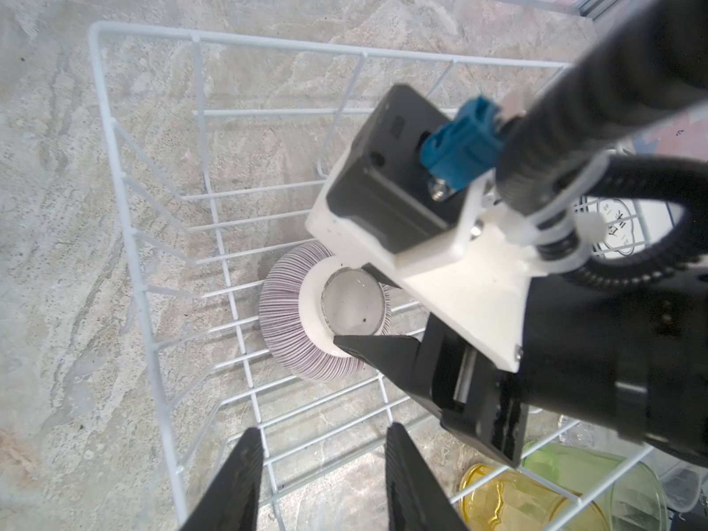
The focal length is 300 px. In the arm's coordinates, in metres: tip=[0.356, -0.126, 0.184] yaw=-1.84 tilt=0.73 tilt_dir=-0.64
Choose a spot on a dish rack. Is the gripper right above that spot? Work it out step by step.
Dish rack: at (202, 367)
Spot straight below the gripper: (251, 379)
Gap right in the picture: about -0.040 m
Gap up in the picture: about 0.010 m
Picture right, in the arm's axes = (cos(yaw), sin(yaw)) = (cos(-1.84), sin(-1.84)) = (-0.266, -0.964)
Picture up, in the arm's axes = (-sin(yaw), cos(yaw)) = (0.964, -0.266)
Move = gap right * picture right + gap up * picture up = -0.040 * (-0.266, -0.964) + 0.010 * (0.964, -0.266) = (0.020, 0.036) m
Target = tip + move = (0.356, -0.126) + (0.020, 0.036) = (0.376, -0.090) m
Length of the move = sqrt(0.020^2 + 0.036^2) = 0.041 m
Lined up (within 0.02 m)? 0.041 >= 0.02, so no
